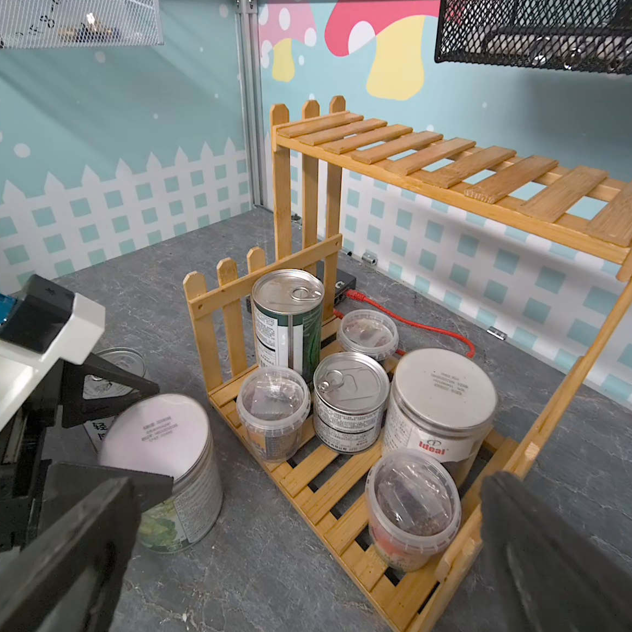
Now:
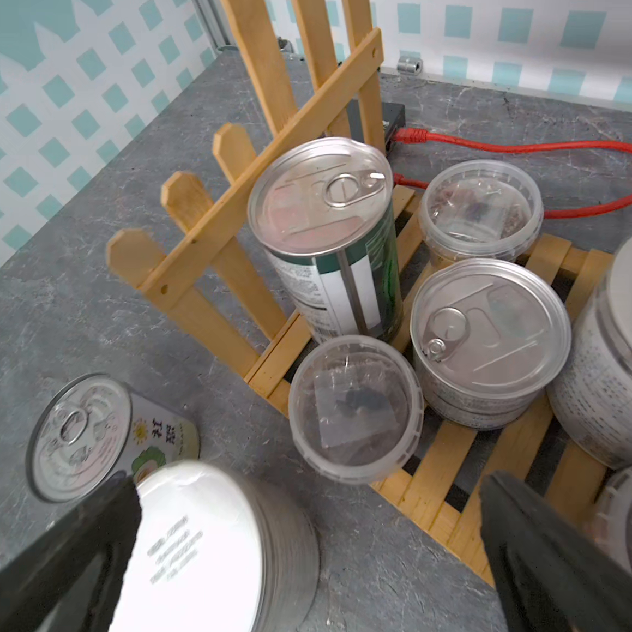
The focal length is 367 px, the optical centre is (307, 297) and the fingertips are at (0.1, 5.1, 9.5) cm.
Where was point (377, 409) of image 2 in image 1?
[284, 403]
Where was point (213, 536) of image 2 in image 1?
[182, 427]
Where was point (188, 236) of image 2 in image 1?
[221, 287]
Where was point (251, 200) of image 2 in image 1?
[256, 283]
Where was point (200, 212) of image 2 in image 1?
[231, 279]
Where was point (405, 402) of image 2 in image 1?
[299, 403]
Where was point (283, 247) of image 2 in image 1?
[265, 306]
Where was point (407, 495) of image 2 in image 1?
[287, 477]
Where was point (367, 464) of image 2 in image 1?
[271, 420]
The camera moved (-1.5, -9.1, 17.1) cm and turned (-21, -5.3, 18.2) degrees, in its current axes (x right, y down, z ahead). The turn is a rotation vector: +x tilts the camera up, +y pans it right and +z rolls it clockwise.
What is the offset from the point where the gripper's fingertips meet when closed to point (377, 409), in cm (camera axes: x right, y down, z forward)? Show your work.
In image 1: (284, 403)
Lens distortion: small
Without the rotation = (284, 403) rotated by (21, 5.3, -18.2) degrees = (330, 264)
Shift in y = 264 - 409 = -145 px
Pixels from centre = 264 - 297 = -33 px
Depth = (focal length · move down - pixels from centre · move ahead) / shift = (367 · (-9.1) - (-33) · 17.1) / (-145) = (-3339.7 - (-564.3)) / (-145) = -2775.4 / (-145) = 19.1 cm
Right of the camera ≈ 3.6 cm
Down from the camera ≈ 5.5 cm
From the fingertips = (right, down, depth) - fingertips = (3.6, 5.5, 19.1) - (0.1, 5.1, 9.5) = (3.5, 0.4, 9.6) cm
Between the fingers? no
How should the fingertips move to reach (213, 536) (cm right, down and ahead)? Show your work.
In image 1: (182, 427)
Lens distortion: small
Without the rotation = (182, 427) rotated by (21, 5.3, -18.2) degrees = (248, 312)
Shift in y = 312 - 536 = -224 px
Pixels from centre = 312 - 297 = 15 px
Depth = (focal length · move down - pixels from centre · move ahead) / shift = (367 · (-9.1) - 15 · 17.1) / (-224) = (-3339.7 - 256.5) / (-224) = -3596.2 / (-224) = 16.1 cm
Right of the camera ≈ -4.1 cm
Down from the camera ≈ 9.8 cm
From the fingertips = (right, down, depth) - fingertips = (-4.1, 9.8, 16.1) - (0.1, 5.1, 9.5) = (-4.2, 4.7, 6.6) cm
Between the fingers? no
